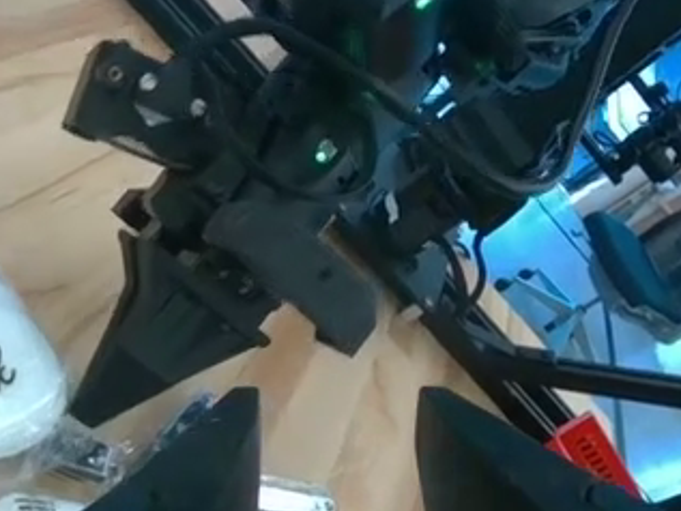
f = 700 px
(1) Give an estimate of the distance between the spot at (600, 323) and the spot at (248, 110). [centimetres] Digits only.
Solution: 350.7
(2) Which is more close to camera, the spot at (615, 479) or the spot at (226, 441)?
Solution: spot at (226, 441)
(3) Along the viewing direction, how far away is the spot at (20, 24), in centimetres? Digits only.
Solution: 43.4
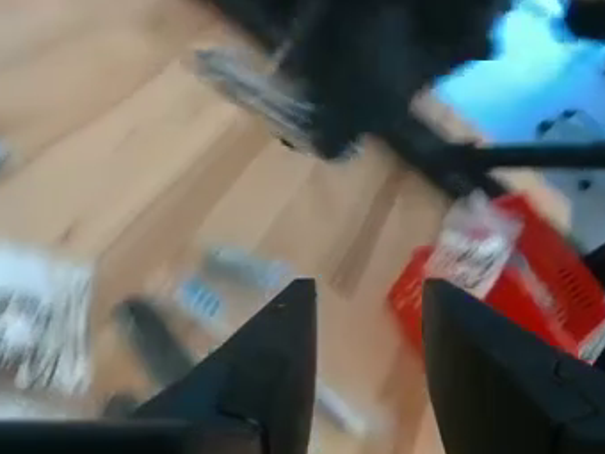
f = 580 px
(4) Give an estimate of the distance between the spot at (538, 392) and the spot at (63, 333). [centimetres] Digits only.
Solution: 30.5
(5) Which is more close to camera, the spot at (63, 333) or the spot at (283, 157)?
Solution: spot at (63, 333)
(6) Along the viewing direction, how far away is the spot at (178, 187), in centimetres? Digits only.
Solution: 44.2
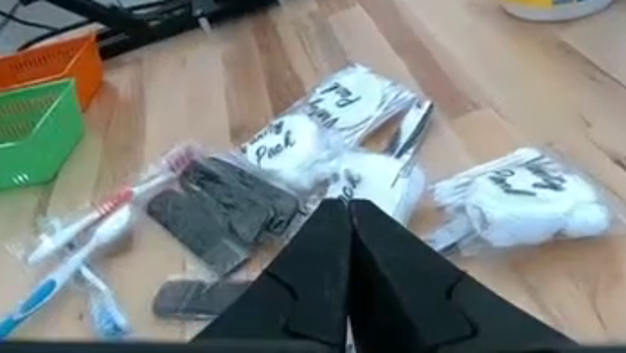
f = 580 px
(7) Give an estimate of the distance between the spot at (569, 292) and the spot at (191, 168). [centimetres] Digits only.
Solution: 30.2
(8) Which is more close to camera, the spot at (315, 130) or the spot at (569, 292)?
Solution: spot at (569, 292)
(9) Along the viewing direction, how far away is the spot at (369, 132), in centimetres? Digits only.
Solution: 47.2
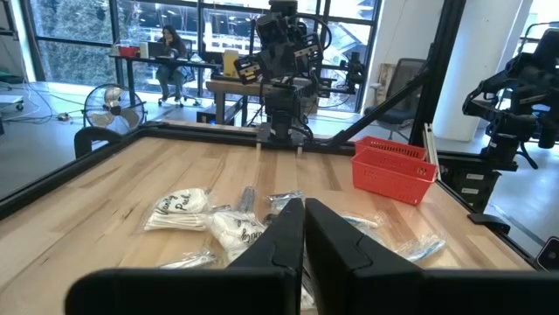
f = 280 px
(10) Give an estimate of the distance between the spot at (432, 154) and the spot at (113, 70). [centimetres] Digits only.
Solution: 469.6
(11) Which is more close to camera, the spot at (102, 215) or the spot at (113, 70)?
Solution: spot at (102, 215)
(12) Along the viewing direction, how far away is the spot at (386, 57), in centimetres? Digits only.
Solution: 424.6
